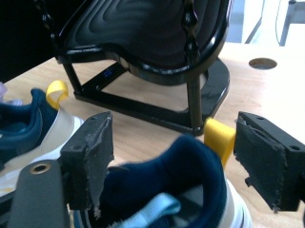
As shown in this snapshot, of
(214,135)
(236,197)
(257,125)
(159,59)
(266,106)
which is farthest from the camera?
(266,106)

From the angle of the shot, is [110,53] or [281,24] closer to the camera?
[110,53]

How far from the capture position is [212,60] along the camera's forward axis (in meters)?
0.226

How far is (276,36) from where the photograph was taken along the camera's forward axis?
1783mm

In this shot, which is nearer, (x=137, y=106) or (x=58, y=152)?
(x=58, y=152)

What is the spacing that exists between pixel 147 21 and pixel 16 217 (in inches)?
11.40

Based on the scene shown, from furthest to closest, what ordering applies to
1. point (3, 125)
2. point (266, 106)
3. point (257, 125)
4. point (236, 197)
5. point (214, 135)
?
point (266, 106) > point (3, 125) > point (236, 197) > point (214, 135) > point (257, 125)

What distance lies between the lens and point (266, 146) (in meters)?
0.074

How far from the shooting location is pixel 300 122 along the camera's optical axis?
26.9 centimetres

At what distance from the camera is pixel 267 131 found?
3.03 inches

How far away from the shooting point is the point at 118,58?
0.902 feet

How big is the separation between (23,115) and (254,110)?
319 mm

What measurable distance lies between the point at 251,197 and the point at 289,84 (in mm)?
221

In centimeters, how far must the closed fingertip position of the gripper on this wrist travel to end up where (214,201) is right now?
5.5

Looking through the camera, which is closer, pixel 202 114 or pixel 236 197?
pixel 236 197

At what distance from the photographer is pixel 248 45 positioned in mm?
464

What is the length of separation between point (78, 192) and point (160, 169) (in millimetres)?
98

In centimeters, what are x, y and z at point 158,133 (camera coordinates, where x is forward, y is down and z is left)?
(30.0, 2.8, -0.9)

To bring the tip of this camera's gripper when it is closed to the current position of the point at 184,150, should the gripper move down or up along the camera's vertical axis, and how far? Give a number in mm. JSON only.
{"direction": "down", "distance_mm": 19}

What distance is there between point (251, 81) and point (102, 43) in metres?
0.256

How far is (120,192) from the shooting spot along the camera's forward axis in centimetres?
15.7

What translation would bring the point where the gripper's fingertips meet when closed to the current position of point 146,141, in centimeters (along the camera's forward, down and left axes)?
(18.0, 3.2, 1.9)

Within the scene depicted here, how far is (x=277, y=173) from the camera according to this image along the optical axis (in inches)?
2.71

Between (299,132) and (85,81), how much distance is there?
0.402m

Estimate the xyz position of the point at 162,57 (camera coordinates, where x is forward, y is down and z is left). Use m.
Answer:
(0.239, -0.066, -0.012)

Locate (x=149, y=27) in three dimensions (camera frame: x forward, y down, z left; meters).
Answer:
(0.281, -0.118, 0.004)

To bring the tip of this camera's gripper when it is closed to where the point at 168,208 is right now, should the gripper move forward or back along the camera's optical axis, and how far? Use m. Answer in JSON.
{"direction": "forward", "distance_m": 0.033}
